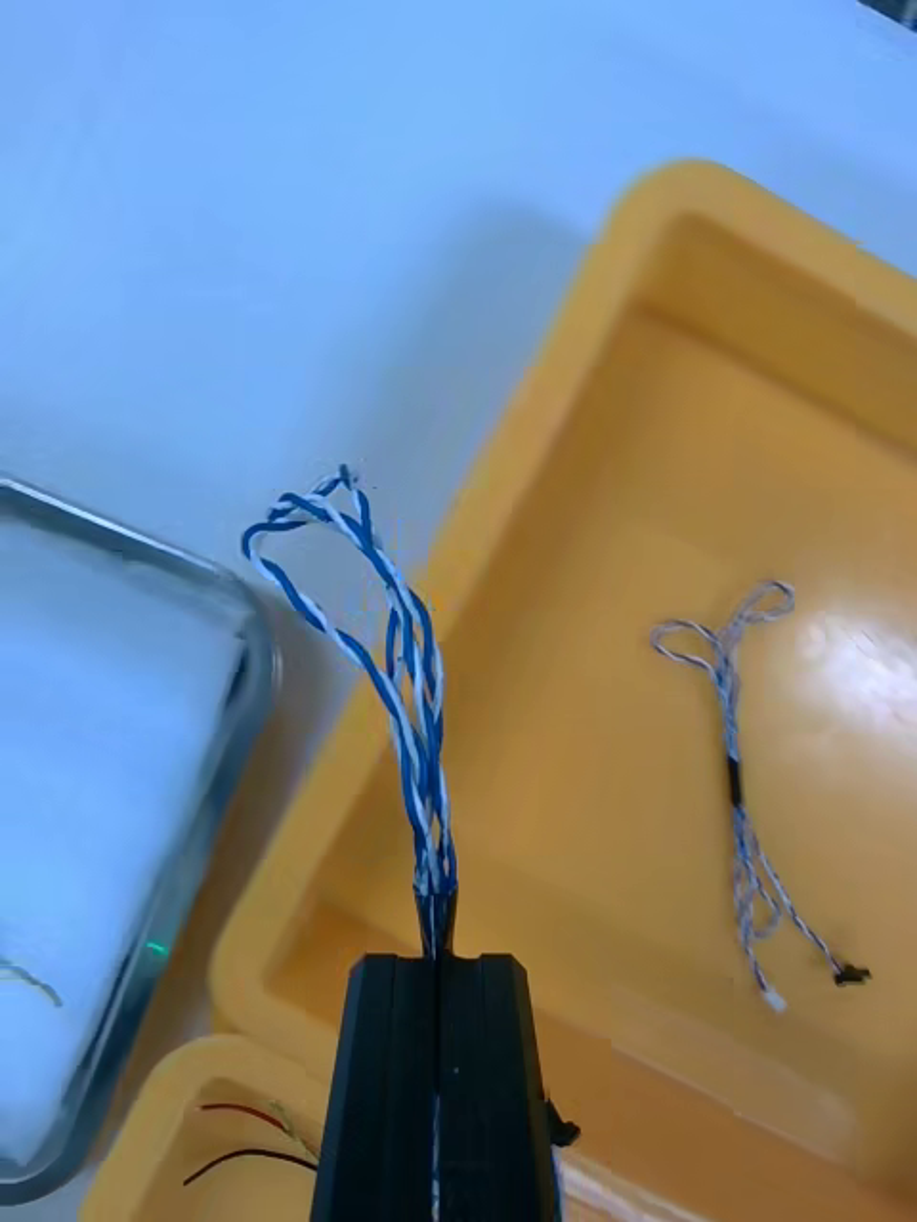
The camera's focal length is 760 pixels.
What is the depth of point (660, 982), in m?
0.304
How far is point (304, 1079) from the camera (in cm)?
23.9
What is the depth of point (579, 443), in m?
0.290
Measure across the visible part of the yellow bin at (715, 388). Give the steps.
True size ≈ 33.1 cm
Edges: (667, 170), (667, 1198)
Apparent size = 1198 − 170 = 1028 px
